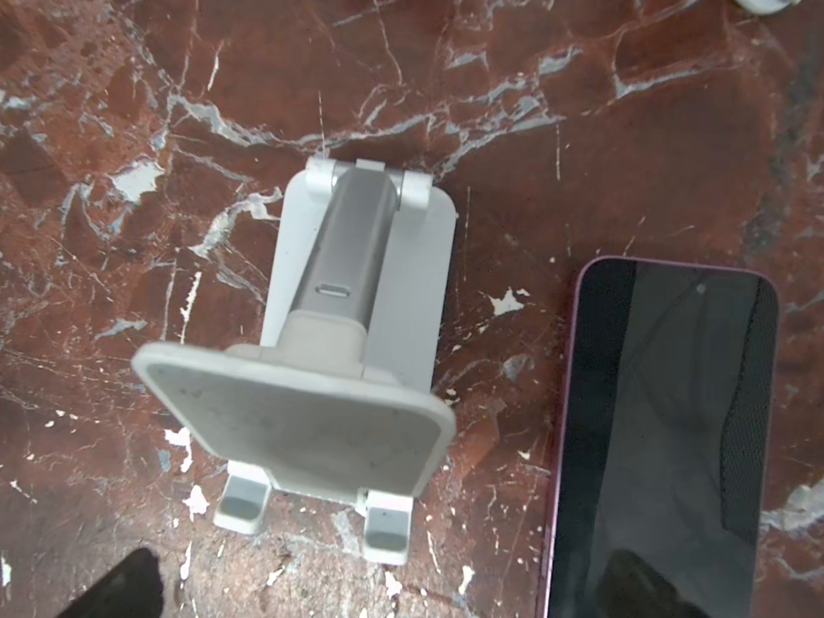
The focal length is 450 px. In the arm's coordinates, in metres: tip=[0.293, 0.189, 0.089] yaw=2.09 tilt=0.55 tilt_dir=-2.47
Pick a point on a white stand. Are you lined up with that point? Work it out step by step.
White stand: pixel (307, 411)
Spot straight below the gripper: (387, 486)
Gap right in the picture ≈ -0.013 m
Gap up in the picture ≈ 0.032 m
Picture right, in the arm's axes = (cos(yaw), sin(yaw)) = (cos(2.09), sin(2.09)) = (-0.496, 0.868)
Picture up, in the arm's axes = (-sin(yaw), cos(yaw)) = (-0.868, -0.496)
Move = gap right × picture right + gap up × picture up = -0.013 × (-0.496, 0.868) + 0.032 × (-0.868, -0.496) = (-0.021, -0.027) m
Target = tip + move = (0.293, 0.189) + (-0.021, -0.027) = (0.272, 0.162) m
Length of the move = √((-0.021)² + (-0.027)²) = 0.034 m
Lined up (within 0.02 m)? 0.034 ≥ 0.02, so no
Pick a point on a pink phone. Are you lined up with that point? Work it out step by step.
Pink phone: pixel (663, 465)
Spot straight below the gripper: (387, 486)
Gap right in the picture ≈ 0.099 m
Gap up in the picture ≈ 0.004 m
Picture right, in the arm's axes = (cos(yaw), sin(yaw)) = (cos(2.09), sin(2.09)) = (-0.496, 0.868)
Picture up, in the arm's axes = (-sin(yaw), cos(yaw)) = (-0.868, -0.496)
Move = gap right × picture right + gap up × picture up = 0.099 × (-0.496, 0.868) + 0.004 × (-0.868, -0.496) = (-0.053, 0.084) m
Target = tip + move = (0.293, 0.189) + (-0.053, 0.084) = (0.240, 0.273) m
Length of the move = √((-0.053)² + 0.084²) = 0.099 m
Lined up (within 0.02 m)? 0.099 ≥ 0.02, so no
